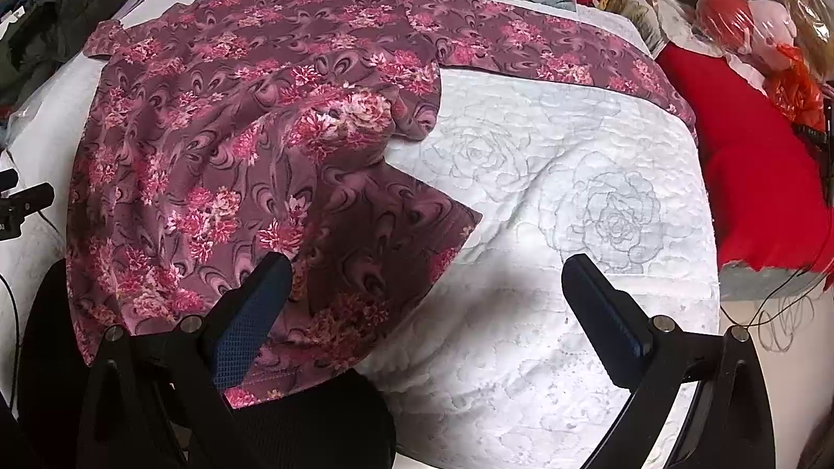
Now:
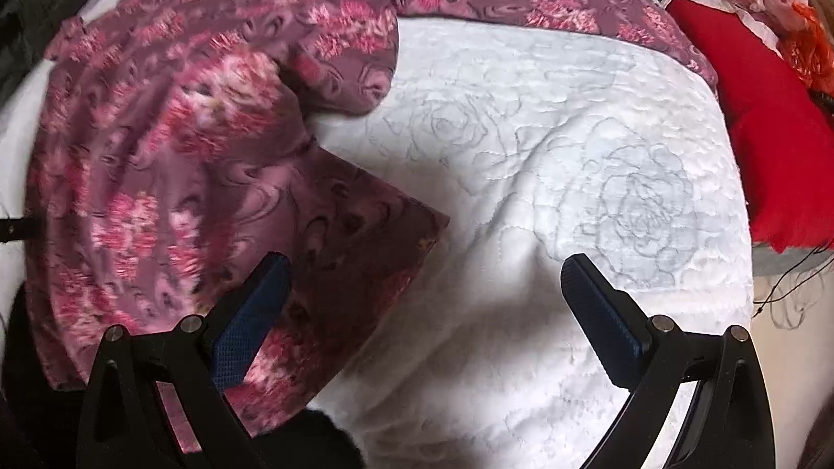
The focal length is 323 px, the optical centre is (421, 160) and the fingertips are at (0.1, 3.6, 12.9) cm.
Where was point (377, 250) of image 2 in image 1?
[431, 236]
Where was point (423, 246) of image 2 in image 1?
[466, 233]
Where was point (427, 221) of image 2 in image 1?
[468, 216]
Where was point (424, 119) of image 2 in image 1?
[461, 148]
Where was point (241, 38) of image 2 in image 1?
[316, 71]
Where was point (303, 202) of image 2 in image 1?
[376, 201]
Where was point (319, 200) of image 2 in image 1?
[389, 199]
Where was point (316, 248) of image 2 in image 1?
[387, 234]
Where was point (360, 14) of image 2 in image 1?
[410, 62]
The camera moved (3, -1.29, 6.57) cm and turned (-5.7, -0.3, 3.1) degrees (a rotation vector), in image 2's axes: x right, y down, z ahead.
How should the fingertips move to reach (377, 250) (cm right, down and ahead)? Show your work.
Same point in image 1: (431, 236)
Lens distortion: small
Corrected for the turn = (431, 236) rotated by (5.7, 0.3, -3.1) degrees = (436, 202)
Disparity in x = 436 - 377 = 59 px
Pixels from centre = 436 - 421 = 15 px
Depth = (focal length · move right - pixels from centre · move ahead) / disparity = (323 · 3 - 15 · 6.57) / 59 = (969 - 98.55) / 59 = 870.45 / 59 = 14.8 cm
Right of the camera = (x - centre x) · depth / focal length = (377 - 421) · 14.8 / 323 = -2.0 cm
Down from the camera = (y - centre y) · depth / focal length = (250 - 160) · 14.8 / 323 = 4.1 cm
From the fingertips = (right, down, depth) - fingertips = (-2.0, 4.1, 14.8) - (0.1, 3.6, 12.9) = (-2.1, 0.5, 1.9) cm
Would the fingertips close on that exact spot? no
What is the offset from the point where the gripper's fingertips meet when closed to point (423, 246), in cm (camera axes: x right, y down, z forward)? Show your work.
Same point in image 1: (466, 233)
Lens distortion: small
Corrected for the turn = (466, 233) rotated by (5.7, 0.3, -3.1) degrees = (470, 197)
Disparity in y = 197 - 246 = -49 px
Pixels from centre = 197 - 160 = 37 px
Depth = (focal length · move down - pixels from centre · move ahead) / disparity = (323 · (-1.29) - 37 · 6.57) / (-49) = (-416.67 - 243.09) / (-49) = -659.76 / (-49) = 13.5 cm
Right of the camera = (x - centre x) · depth / focal length = (423 - 421) · 13.5 / 323 = 0.1 cm
Down from the camera = (y - centre y) · depth / focal length = (246 - 160) · 13.5 / 323 = 3.6 cm
From the fingertips = (right, down, depth) - fingertips = (0.1, 3.6, 13.5) - (0.1, 3.6, 12.9) = (0.0, 0.0, 0.6) cm
Would the fingertips close on that exact spot? maybe
